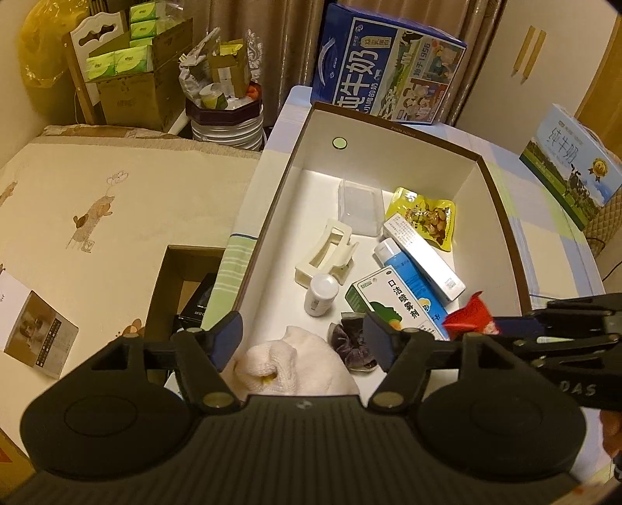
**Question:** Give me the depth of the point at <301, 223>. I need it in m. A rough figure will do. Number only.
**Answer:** 0.36

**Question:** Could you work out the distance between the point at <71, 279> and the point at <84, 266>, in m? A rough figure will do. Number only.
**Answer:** 0.05

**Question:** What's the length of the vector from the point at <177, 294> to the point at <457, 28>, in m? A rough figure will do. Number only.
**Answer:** 1.53

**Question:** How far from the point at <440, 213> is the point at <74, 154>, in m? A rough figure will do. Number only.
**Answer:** 1.17

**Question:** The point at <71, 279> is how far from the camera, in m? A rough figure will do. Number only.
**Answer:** 0.53

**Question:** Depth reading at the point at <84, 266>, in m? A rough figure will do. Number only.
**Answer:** 0.56

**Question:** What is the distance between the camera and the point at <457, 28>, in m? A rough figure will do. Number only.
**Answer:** 0.92

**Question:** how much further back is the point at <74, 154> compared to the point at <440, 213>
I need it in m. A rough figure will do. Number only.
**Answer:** 0.41

